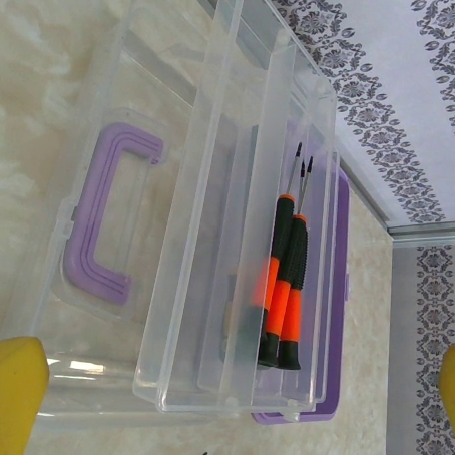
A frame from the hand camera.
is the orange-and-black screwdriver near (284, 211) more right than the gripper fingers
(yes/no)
yes
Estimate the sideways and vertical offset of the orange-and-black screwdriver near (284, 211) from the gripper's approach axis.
2.5 centimetres right and 3.4 centimetres down
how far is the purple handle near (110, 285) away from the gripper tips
20.3 centimetres
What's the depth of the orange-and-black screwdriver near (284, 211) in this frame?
25.0 centimetres
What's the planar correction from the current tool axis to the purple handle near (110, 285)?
9.3 centimetres left and 9.1 centimetres down
